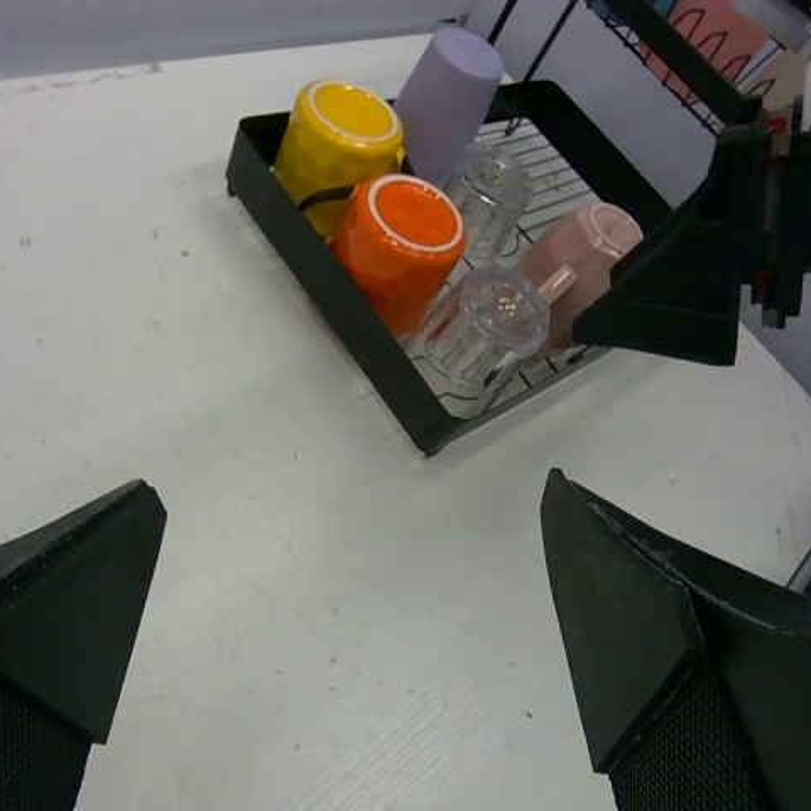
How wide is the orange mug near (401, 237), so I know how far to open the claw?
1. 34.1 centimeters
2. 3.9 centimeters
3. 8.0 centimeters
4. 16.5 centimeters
3. 8.0 centimeters

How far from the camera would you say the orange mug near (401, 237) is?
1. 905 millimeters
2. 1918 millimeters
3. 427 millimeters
3. 427 millimeters

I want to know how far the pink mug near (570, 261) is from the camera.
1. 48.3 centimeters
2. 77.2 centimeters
1. 48.3 centimeters

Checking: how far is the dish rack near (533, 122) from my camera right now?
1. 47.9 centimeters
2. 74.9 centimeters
2. 74.9 centimeters

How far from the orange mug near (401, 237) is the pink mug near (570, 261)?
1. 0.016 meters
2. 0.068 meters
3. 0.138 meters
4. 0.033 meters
3. 0.138 meters

